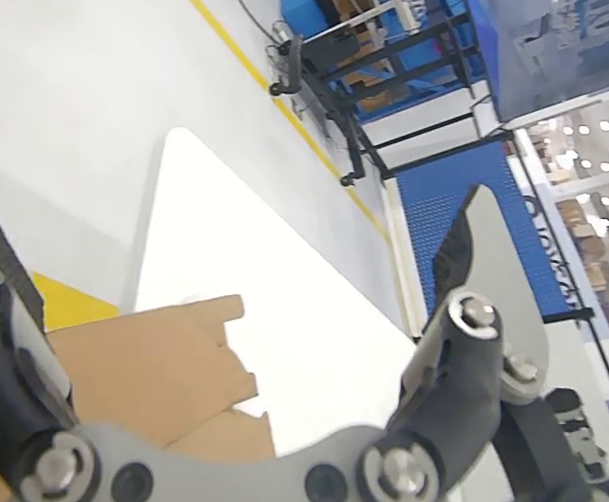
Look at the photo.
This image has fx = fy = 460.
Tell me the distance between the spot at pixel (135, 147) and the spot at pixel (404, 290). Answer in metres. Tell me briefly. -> 3.09 m
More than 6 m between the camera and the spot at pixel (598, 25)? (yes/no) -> No.
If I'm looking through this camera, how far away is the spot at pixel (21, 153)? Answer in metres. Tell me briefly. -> 0.89 m.
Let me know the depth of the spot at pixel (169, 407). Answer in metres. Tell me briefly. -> 0.28 m.
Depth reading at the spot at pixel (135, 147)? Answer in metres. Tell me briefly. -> Close to 1.25 m.
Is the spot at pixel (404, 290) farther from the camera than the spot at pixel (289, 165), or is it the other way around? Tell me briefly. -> The spot at pixel (404, 290) is the farther one.
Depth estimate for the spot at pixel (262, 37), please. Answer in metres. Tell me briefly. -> 2.48 m from the camera.
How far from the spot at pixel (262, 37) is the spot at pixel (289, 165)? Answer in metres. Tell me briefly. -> My estimate is 0.81 m.
